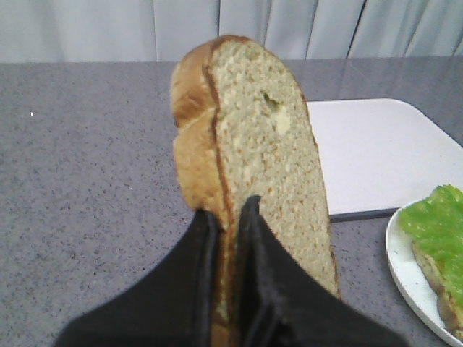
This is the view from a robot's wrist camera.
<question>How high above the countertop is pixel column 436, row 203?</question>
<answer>1.4 inches</answer>
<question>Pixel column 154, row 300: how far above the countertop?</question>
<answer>8.4 inches</answer>
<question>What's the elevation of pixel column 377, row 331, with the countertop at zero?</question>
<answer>8.6 inches</answer>
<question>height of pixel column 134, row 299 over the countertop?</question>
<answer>8.3 inches</answer>
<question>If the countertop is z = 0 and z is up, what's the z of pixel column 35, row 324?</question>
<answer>0.0 inches</answer>
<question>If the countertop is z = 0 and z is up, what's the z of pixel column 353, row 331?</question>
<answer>8.6 inches</answer>
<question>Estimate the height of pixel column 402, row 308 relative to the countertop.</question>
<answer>0.0 inches</answer>
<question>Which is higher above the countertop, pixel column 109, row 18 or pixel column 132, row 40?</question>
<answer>pixel column 109, row 18</answer>
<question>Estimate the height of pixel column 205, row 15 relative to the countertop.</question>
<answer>3.3 inches</answer>
